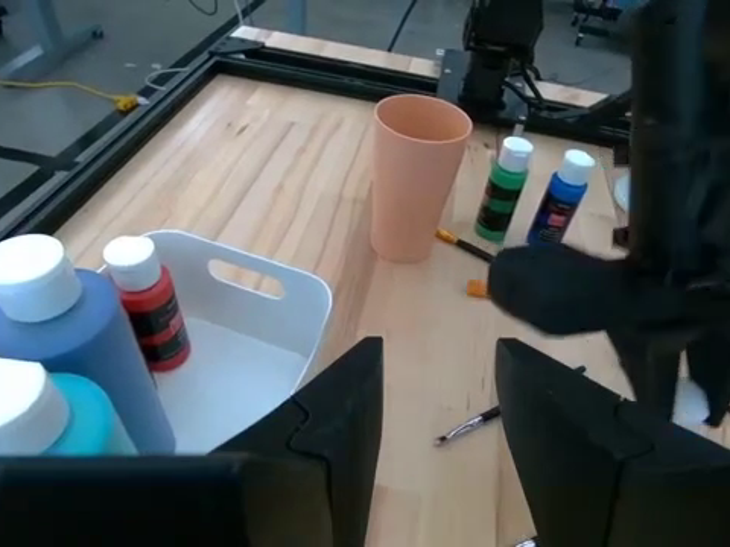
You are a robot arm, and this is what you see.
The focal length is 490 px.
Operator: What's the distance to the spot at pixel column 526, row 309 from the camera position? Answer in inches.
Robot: about 8.1 in
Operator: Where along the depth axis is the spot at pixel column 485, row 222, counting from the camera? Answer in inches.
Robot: about 18.9 in
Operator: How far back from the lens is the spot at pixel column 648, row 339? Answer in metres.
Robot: about 0.205 m
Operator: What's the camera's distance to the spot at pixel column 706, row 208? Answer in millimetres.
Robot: about 186 mm
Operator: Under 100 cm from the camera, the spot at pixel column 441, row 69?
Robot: yes
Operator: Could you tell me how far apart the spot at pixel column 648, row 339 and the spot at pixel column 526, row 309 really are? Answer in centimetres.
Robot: about 5.6 cm
